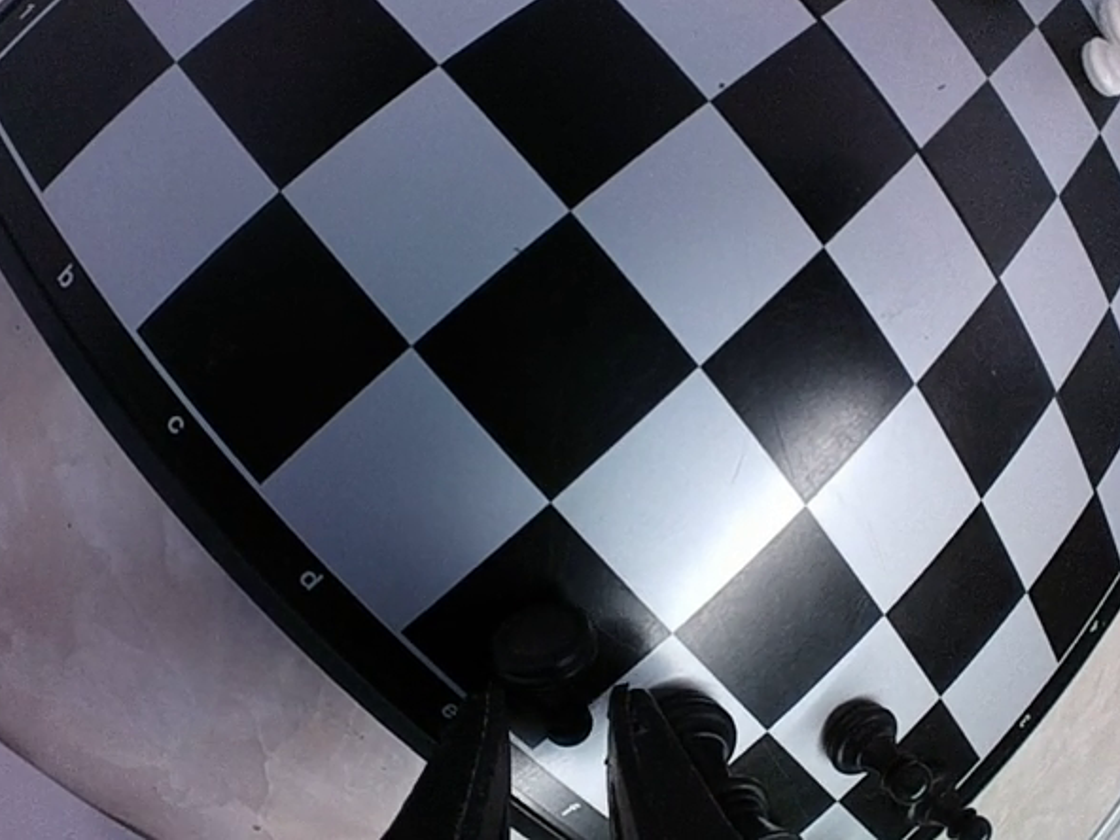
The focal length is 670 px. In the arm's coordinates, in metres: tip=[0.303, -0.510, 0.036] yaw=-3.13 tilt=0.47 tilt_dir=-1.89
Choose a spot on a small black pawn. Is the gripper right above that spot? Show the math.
Small black pawn: pixel (859, 735)
Going straight down, the gripper lands at: (550, 699)
Error right in the picture ≈ 0.060 m
Error up in the picture ≈ -0.019 m
Picture right, in the arm's axes = (cos(yaw), sin(yaw)) = (cos(-3.13), sin(-3.13)) = (-1.000, -0.012)
Picture up, in the arm's axes = (-sin(yaw), cos(yaw)) = (0.012, -1.000)
Move = error right · picture right + error up · picture up = 0.060 · (-1.000, -0.012) + (-0.019) · (0.012, -1.000) = (-0.060, 0.018) m
Goal = tip + move = (0.303, -0.510) + (-0.060, 0.018) = (0.243, -0.492) m
Length of the move = √((-0.060)² + 0.018²) = 0.063 m
Lined up (within 0.02 m)? 0.063 ≥ 0.02, so no
